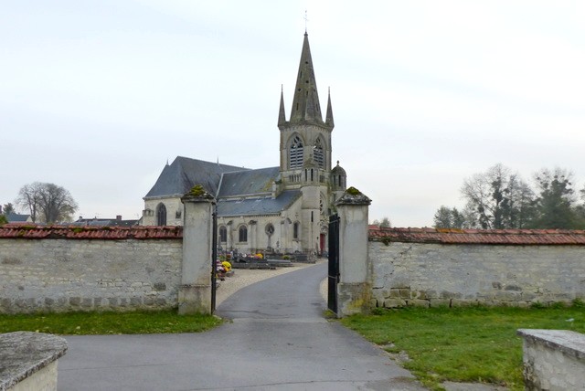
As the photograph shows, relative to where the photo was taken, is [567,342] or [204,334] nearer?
[567,342]

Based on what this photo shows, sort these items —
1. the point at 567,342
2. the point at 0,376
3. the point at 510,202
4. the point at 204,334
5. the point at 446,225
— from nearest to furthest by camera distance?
the point at 0,376 < the point at 567,342 < the point at 204,334 < the point at 510,202 < the point at 446,225

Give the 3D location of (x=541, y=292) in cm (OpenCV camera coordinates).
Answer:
(620, 242, 1218)

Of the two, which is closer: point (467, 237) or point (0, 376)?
point (0, 376)

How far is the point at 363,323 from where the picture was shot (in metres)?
10.5

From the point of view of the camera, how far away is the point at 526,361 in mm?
5641

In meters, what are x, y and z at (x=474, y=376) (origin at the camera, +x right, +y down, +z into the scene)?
(2.31, 2.30, 6.20)

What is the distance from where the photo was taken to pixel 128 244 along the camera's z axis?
11352 millimetres

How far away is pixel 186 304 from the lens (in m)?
11.1

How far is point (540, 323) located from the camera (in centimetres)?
987

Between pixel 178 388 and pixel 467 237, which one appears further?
pixel 467 237

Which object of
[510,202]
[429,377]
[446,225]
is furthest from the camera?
[446,225]

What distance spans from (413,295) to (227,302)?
224 inches

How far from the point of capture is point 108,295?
1125 centimetres

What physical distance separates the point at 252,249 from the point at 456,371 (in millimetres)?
49256

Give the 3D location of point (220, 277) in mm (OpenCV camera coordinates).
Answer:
(-3547, 4044, 24172)

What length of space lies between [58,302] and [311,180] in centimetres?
4617

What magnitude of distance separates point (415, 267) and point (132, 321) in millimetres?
6641

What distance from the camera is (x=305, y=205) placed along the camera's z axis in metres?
56.5

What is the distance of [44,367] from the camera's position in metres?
4.17

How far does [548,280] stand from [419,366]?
723 cm

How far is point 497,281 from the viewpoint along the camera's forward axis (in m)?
12.1

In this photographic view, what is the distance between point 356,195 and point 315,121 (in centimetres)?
4811
